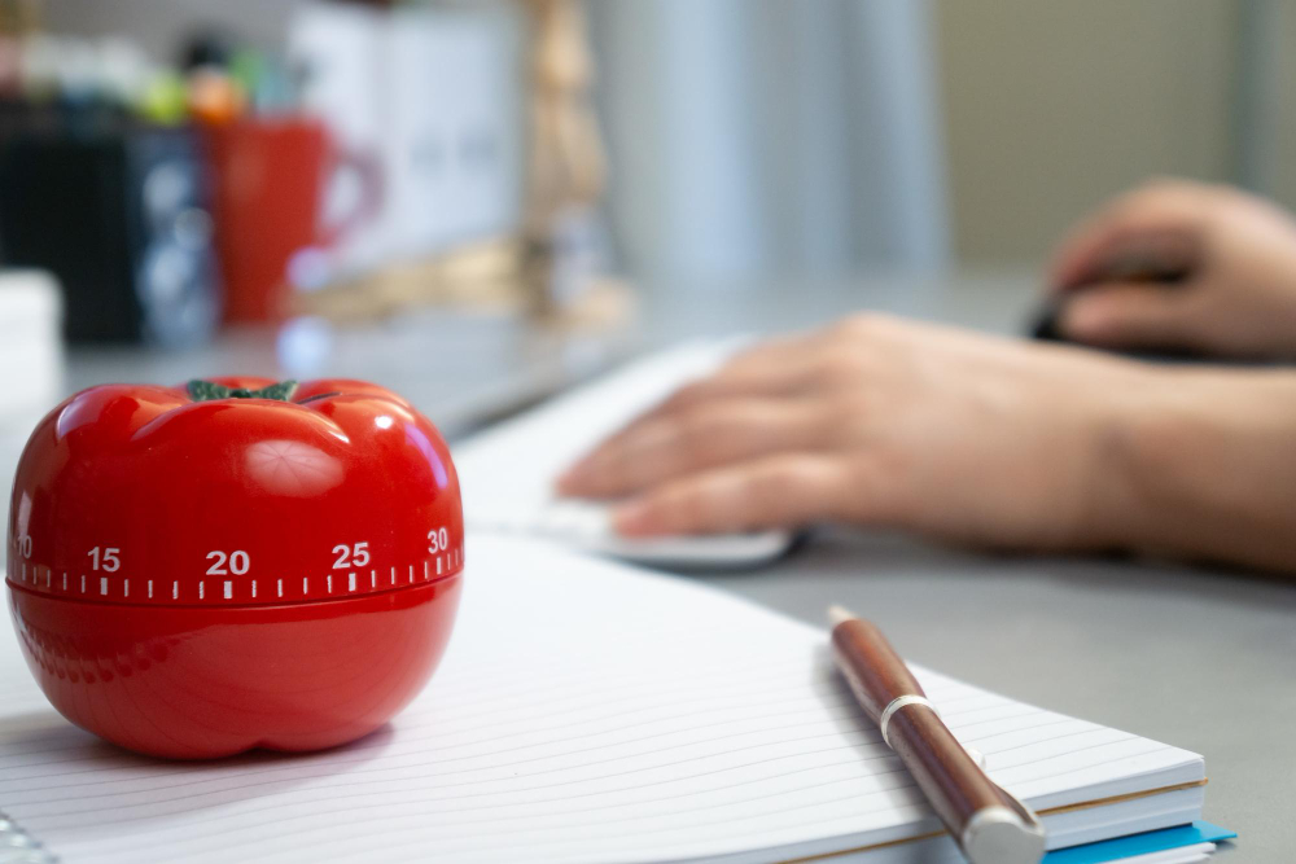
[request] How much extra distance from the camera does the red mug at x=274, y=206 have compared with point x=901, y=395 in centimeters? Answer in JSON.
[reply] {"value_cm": 30.9}
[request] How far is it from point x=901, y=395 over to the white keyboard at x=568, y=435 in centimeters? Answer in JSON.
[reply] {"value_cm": 13.2}
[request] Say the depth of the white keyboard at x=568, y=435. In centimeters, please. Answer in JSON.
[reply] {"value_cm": 69.9}
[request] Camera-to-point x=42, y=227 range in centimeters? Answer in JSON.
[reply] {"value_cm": 85.0}
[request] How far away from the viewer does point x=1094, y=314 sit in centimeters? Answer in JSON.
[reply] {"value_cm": 78.3}
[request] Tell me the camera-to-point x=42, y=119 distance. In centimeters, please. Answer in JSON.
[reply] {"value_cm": 87.6}
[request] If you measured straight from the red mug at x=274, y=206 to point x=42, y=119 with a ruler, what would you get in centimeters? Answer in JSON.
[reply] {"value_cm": 11.4}
